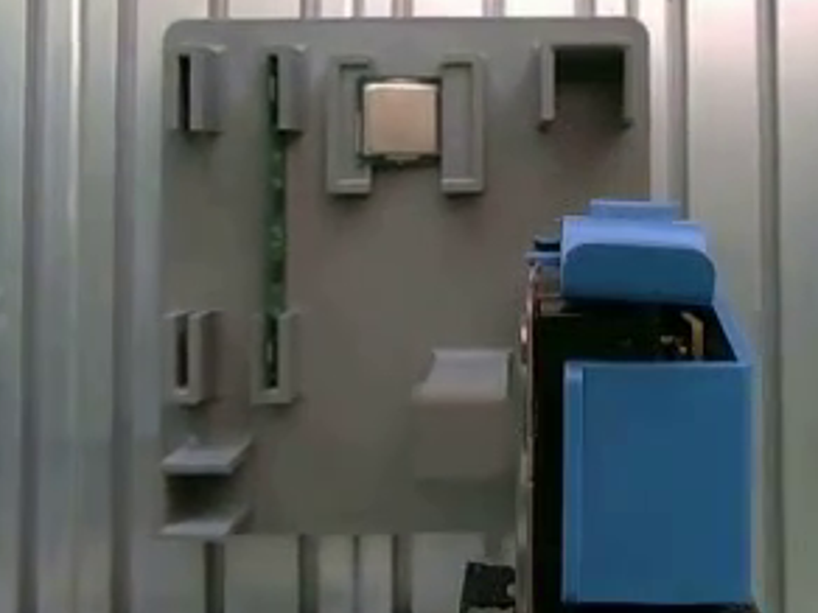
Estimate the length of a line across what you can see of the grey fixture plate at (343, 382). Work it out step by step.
Physical size ≈ 21.4 cm
Opposite edges: (404, 20), (404, 530)
Size in pixels = 530 − 20 = 510 px
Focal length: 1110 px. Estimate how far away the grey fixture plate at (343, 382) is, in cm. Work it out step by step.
Depth = focal length × physical size / size in pixels = 1110 × 21.4 / 510 = 46.6 cm
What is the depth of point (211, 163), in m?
0.466
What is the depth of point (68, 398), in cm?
46.8
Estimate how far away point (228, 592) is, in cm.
46.6
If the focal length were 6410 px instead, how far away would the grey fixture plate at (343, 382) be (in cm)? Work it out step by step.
Depth = focal length × physical size / size in pixels = 6410 × 21.4 / 510 = 269.0 cm
